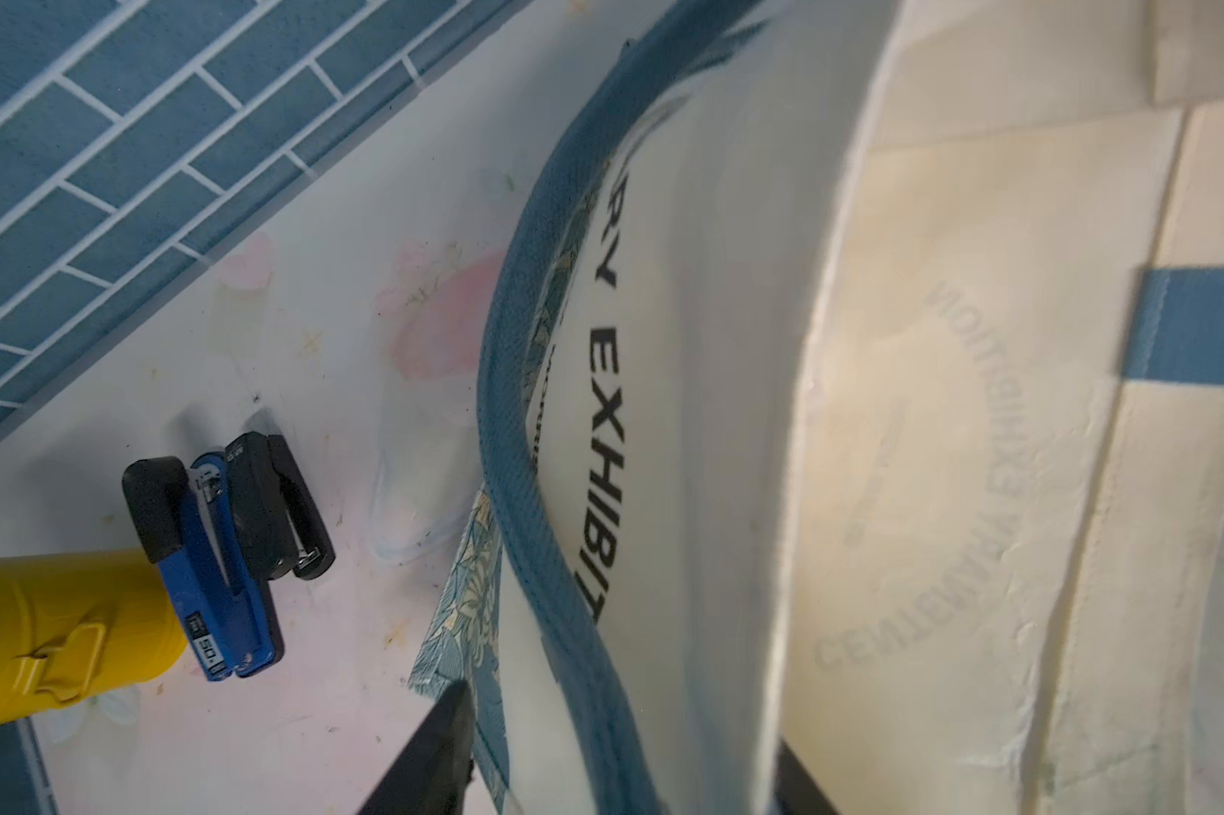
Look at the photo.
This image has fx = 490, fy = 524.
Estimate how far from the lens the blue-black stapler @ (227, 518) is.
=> 360 mm
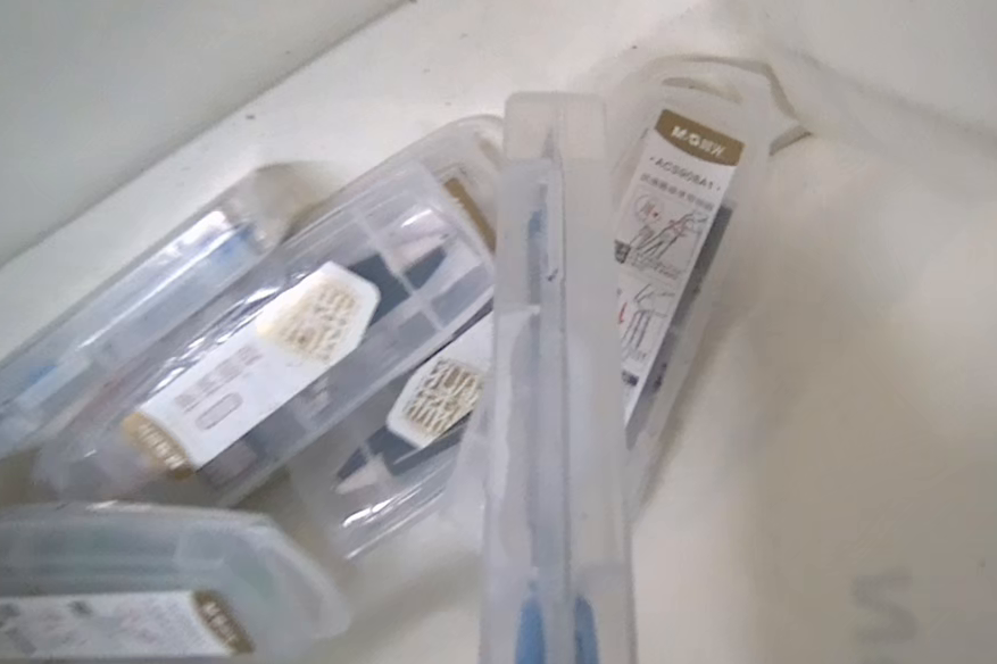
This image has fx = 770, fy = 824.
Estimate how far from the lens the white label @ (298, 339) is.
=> 190 mm
